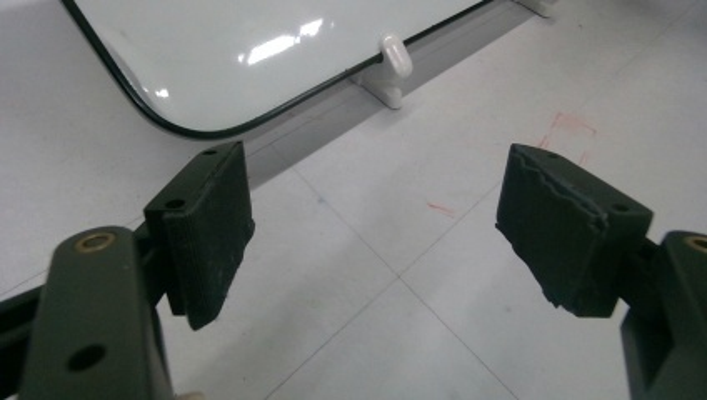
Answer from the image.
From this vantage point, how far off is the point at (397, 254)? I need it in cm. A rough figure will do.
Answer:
16cm
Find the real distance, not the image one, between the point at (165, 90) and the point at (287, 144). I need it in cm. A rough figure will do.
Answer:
6cm
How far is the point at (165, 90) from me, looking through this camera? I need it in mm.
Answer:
134mm
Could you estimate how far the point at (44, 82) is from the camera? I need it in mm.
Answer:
191mm
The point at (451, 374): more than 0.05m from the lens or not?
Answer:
Yes
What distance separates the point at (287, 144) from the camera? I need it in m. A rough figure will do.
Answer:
0.19m
